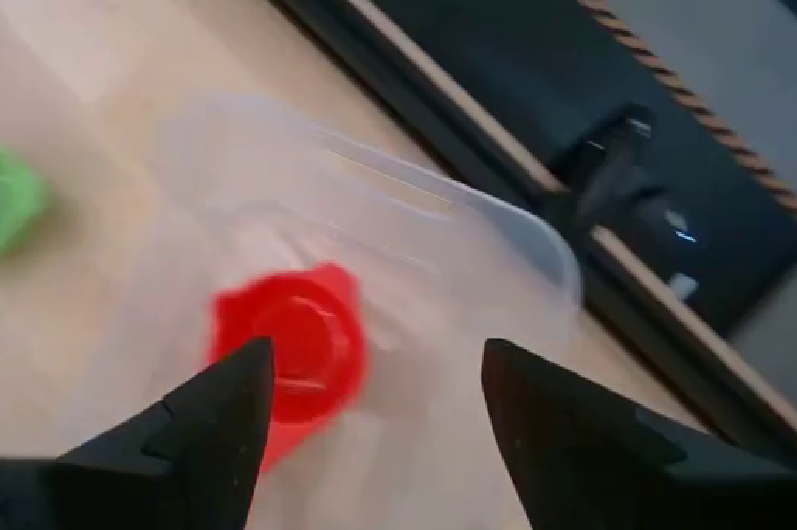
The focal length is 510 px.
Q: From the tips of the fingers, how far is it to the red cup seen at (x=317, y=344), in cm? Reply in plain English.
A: Straight-line range from the fingertips to the red cup seen at (x=317, y=344): 7.7 centimeters.
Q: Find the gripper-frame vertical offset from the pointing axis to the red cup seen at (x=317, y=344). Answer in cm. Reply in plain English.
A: The up/down move of the end effector in its own frame that lines it up with the red cup seen at (x=317, y=344) is 3.1 centimeters down.
